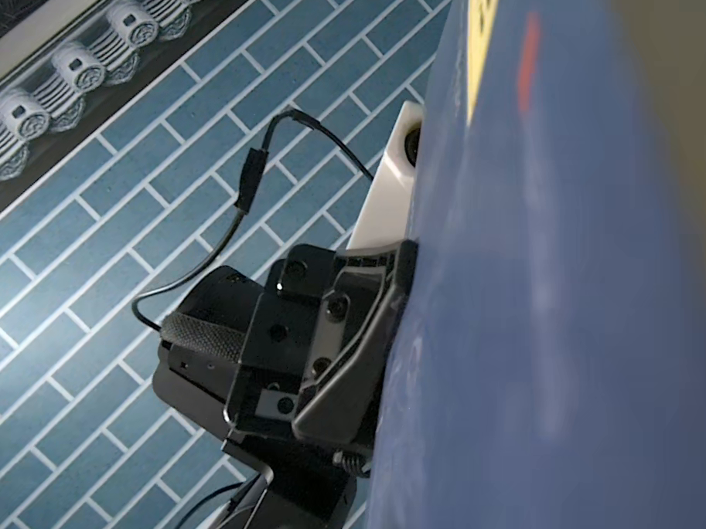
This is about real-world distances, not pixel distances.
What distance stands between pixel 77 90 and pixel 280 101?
226 millimetres

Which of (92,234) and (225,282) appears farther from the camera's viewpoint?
(92,234)

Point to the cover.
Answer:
(542, 326)

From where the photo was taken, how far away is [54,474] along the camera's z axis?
2.345 feet

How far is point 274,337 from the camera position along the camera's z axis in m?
0.21

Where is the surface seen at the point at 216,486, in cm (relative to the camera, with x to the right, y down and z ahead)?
(-15.0, 24.9, 70.1)

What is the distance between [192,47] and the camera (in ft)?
2.36

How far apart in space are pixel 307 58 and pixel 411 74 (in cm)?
13.4

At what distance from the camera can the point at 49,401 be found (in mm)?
717

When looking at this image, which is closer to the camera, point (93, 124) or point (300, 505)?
point (300, 505)

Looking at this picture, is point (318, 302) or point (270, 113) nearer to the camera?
point (318, 302)

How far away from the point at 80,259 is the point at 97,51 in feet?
0.77

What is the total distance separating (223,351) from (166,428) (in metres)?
0.49

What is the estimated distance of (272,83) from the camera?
710mm

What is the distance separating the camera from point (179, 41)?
71.9 cm

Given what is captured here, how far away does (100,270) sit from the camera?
716mm

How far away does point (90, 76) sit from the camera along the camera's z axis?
723 millimetres

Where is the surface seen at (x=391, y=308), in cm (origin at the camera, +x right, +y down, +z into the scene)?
(1.2, 1.2, 15.0)
